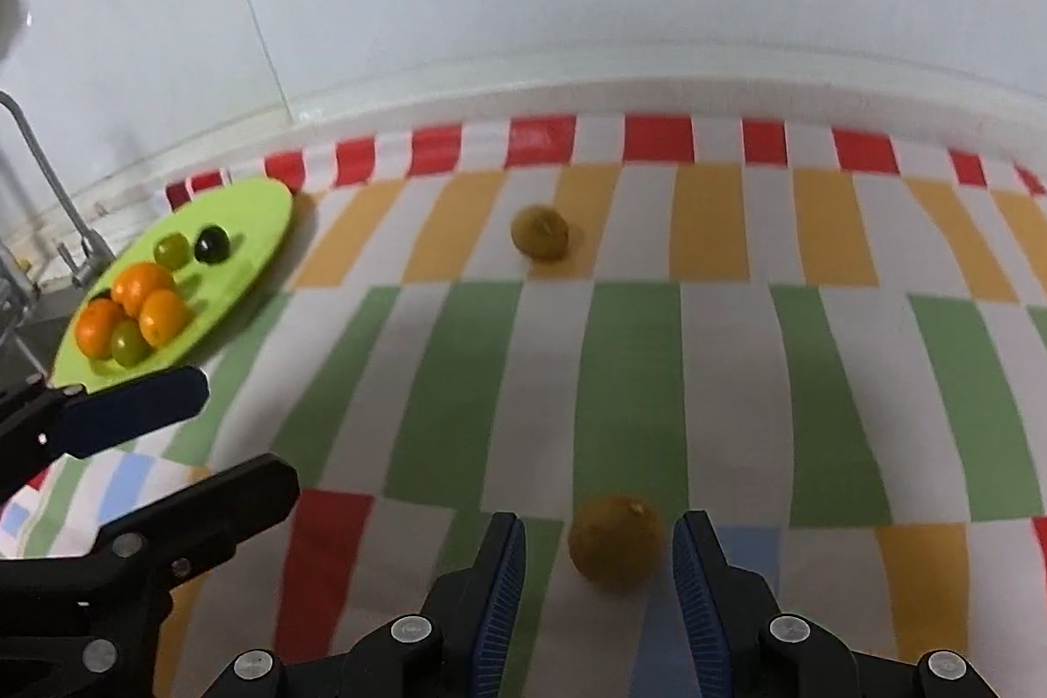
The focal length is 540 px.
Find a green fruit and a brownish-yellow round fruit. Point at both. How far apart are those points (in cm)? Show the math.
Green fruit: at (139, 345), depth ≈ 22.9 cm
Brownish-yellow round fruit: at (617, 532), depth ≈ 14.3 cm
Difference across the image ≈ 27.7 cm
Depth difference = 22.9 − 14.3 = 8.6 cm
Straight-line distance = √(difference across the image² + depth difference²) = √(27.7² + 8.6²) = 29.0 cm
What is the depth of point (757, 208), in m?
0.266
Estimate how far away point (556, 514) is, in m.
0.172
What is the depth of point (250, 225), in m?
0.303
